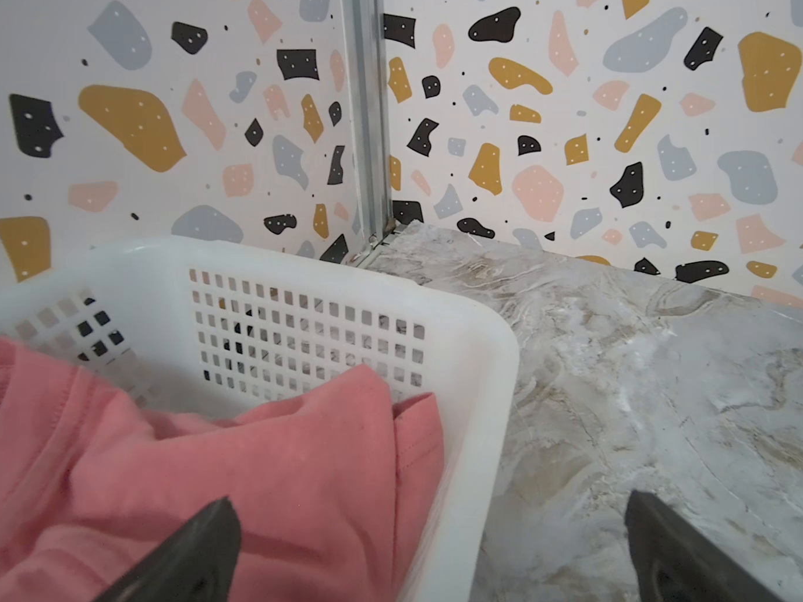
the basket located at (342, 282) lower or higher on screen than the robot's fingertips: Higher.
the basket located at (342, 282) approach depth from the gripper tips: 135 mm.
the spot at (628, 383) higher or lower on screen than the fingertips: Higher.
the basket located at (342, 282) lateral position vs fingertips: 47 mm left.
